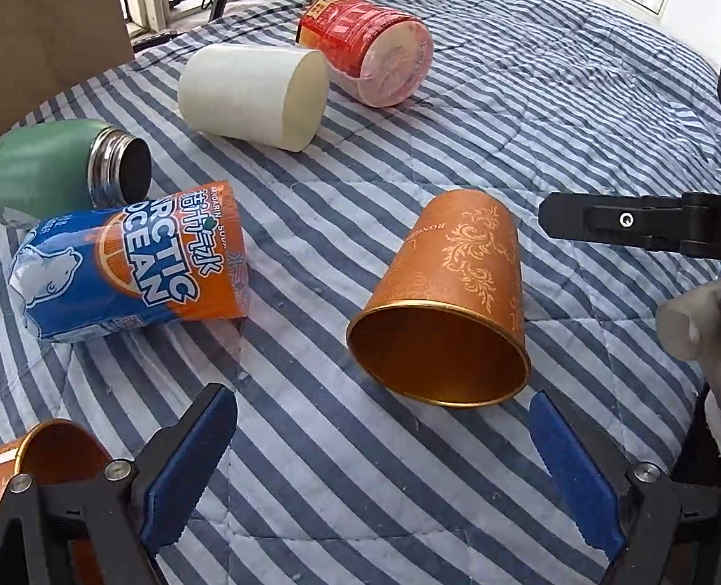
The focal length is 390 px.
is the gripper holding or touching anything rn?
It doesn't look like it's holding anything; the blue-padded jaws are open with nothing gripped between them.
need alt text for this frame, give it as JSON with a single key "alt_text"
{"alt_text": "Open gripper jaws over a blue-and-white striped cloth with copper-coloured cups, a crumpled Arctic Ocean drink package, a green flask, a white cylinder and a red container lying on it."}
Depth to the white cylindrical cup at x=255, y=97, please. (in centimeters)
Along the camera's viewing axis, the white cylindrical cup at x=255, y=97 is 22.4 cm out.
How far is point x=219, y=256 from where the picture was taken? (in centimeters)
Measured from the camera, point x=219, y=256 is 15.3 cm away.
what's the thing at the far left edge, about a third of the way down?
It's a green flask lying on its side with a bare metal neck and no lid on.
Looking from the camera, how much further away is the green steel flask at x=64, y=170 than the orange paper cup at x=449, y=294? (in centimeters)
From the camera, the green steel flask at x=64, y=170 is more distant than the orange paper cup at x=449, y=294 by 4.8 cm.
